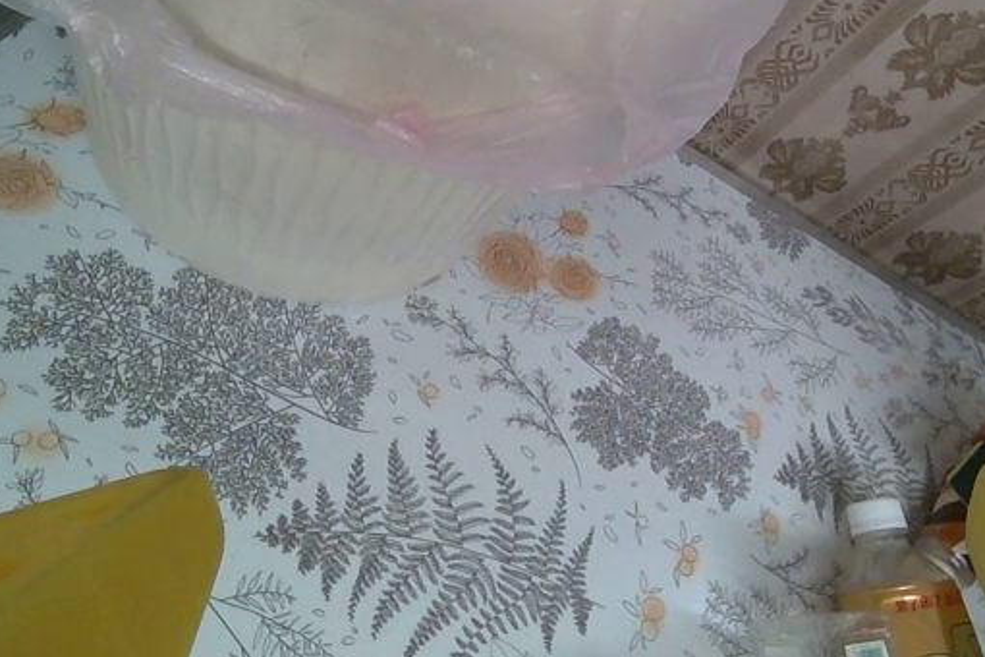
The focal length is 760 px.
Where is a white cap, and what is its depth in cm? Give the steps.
Location: (866, 514)
Edge pixels: (849, 520), (902, 512)
Size in the image = sqrt((902 - 849)**2 + (520 - 512)**2) = 54 px
Physical size ~ 3.1 cm
Depth = focal length * physical size / size in the image = 760 * 3.1 / 54 = 43.6 cm
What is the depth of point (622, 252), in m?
0.482
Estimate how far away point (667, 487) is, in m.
0.414
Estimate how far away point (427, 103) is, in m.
0.214
